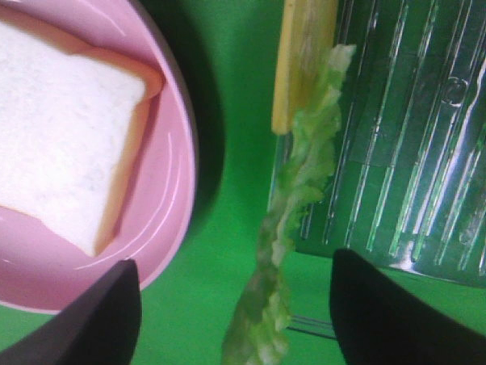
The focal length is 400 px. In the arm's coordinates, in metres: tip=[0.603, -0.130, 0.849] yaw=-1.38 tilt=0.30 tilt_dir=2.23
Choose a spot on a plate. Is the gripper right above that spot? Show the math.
Plate: at (26, 268)
Going straight down, the gripper lands at: (275, 154)
Gap right in the image ≈ -0.145 m
Gap up in the image ≈ -0.085 m
Image right, in the arm's axes = (cos(yaw), sin(yaw)) = (cos(-1.38), sin(-1.38)) = (0.190, -0.982)
Image up, in the arm's axes = (-sin(yaw), cos(yaw)) = (0.982, 0.190)
Move = gap right × image right + gap up × image up = -0.145 × (0.190, -0.982) + (-0.085) × (0.982, 0.190) = (-0.111, 0.126) m
Target = tip + move = (0.603, -0.130) + (-0.111, 0.126) = (0.492, -0.004) m
Distance to move = √((-0.111)² + 0.126²) = 0.168 m
Lined up (within 0.02 m)? 0.168 ≥ 0.02, so no
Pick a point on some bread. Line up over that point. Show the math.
Bread: at (60, 104)
Going straight down, the gripper lands at: (275, 154)
Gap right in the image ≈ -0.099 m
Gap up in the image ≈ 0.024 m
Image right, in the arm's axes = (cos(yaw), sin(yaw)) = (cos(-1.38), sin(-1.38)) = (0.190, -0.982)
Image up, in the arm's axes = (-sin(yaw), cos(yaw)) = (0.982, 0.190)
Move = gap right × image right + gap up × image up = -0.099 × (0.190, -0.982) + 0.024 × (0.982, 0.190) = (0.005, 0.102) m
Target = tip + move = (0.603, -0.130) + (0.005, 0.102) = (0.608, -0.028) m
Distance to move = √(0.005² + 0.102²) = 0.102 m
Lined up to begin with (within 0.02 m)? 0.102 ≥ 0.02, so no
